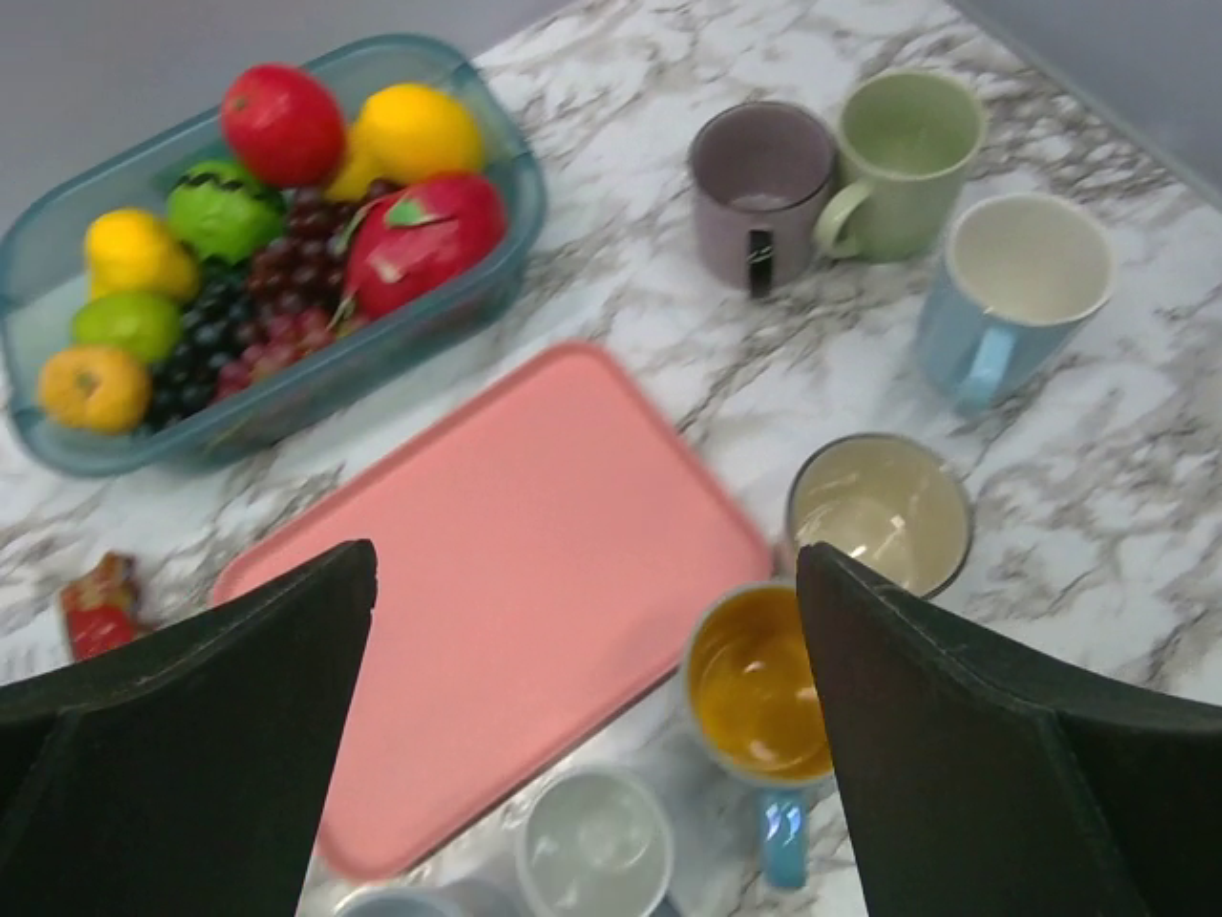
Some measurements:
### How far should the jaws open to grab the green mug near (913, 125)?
Approx. 76 mm

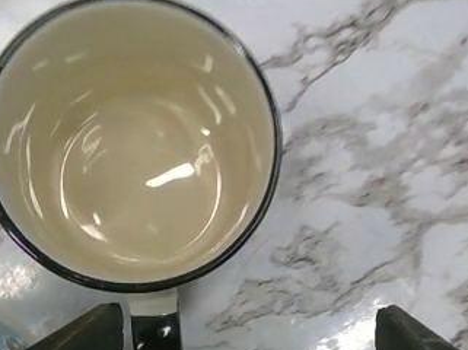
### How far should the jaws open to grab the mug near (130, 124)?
Approx. 86 mm

